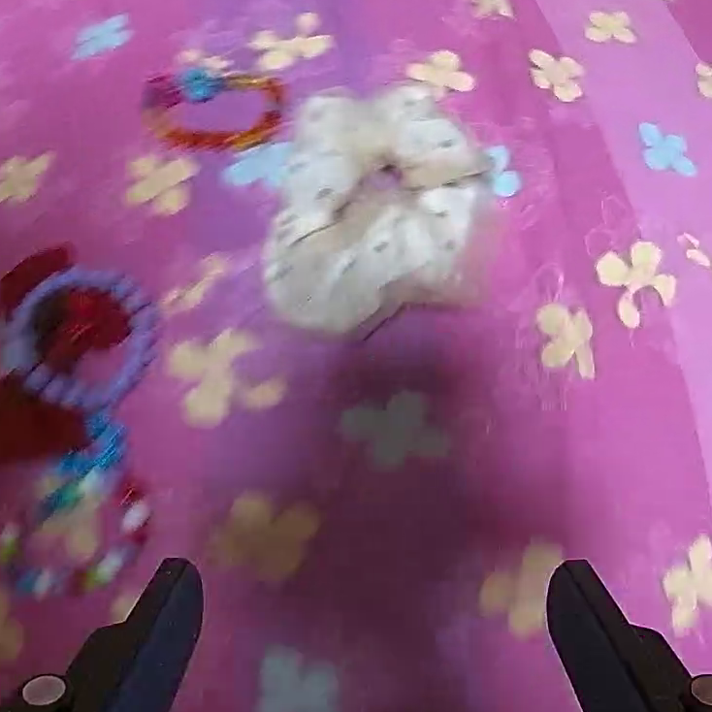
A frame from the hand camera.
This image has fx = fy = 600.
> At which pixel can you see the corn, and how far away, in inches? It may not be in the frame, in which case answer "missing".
missing
